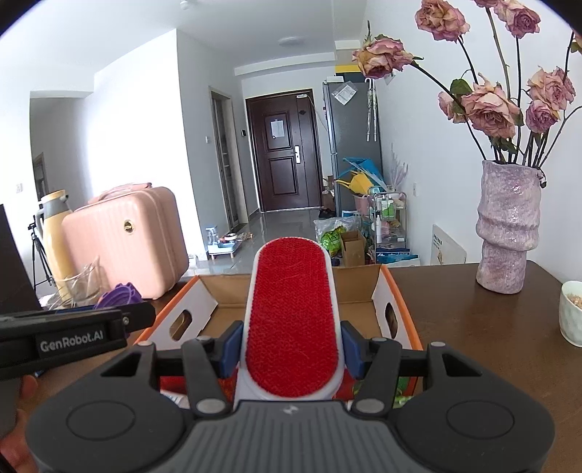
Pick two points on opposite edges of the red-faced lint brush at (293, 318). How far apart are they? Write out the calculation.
Real span ≈ 4.8 cm
Endpoints: (243, 322), (339, 316)
Span in the image = √((339 − 243)² + (322 − 316)²) = 96 px
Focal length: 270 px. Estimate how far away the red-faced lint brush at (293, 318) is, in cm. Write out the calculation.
Depth = focal length × real span ÷ span in the image = 270 × 4.8 ÷ 96 = 13.5 cm
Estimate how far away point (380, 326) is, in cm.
37.3
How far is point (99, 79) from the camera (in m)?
2.149
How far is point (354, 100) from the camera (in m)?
2.457
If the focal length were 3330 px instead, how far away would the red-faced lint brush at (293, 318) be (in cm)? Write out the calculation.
Depth = focal length × real span ÷ span in the image = 3330 × 4.8 ÷ 96 = 166.5 cm
